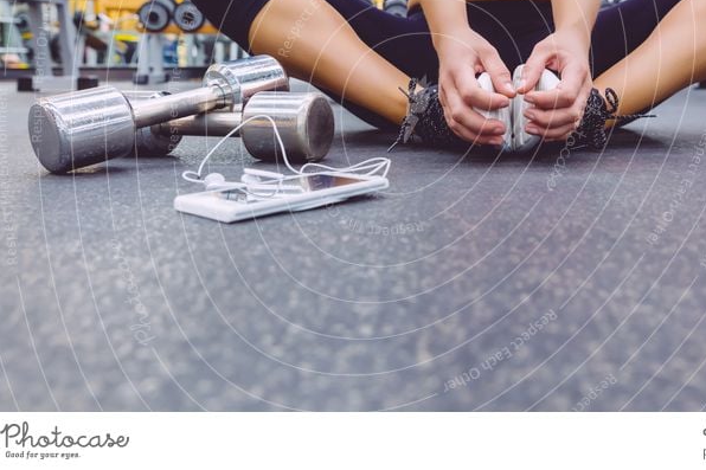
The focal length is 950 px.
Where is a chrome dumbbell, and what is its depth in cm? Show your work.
Pixel: (120, 118)
Edge pixels: (32, 142), (283, 71)
Apparent size = √((283 - 32)² + (142 - 71)²) = 261 px
Physical size ≈ 22.2 cm
Distance = focal length × physical size / apparent size = 950 × 22.2 / 261 = 80.8 cm
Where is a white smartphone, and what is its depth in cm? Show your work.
Pixel: (280, 195)
Edge pixels: (178, 210), (389, 181)
Apparent size = √((389 - 178)² + (210 - 181)²) = 213 px
Physical size ≈ 15.2 cm
Distance = focal length × physical size / apparent size = 950 × 15.2 / 213 = 67.8 cm
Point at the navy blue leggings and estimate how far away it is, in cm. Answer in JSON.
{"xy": [513, 23], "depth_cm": 106.4}
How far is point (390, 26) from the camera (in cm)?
104.7
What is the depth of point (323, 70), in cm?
100.4
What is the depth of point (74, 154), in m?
0.80
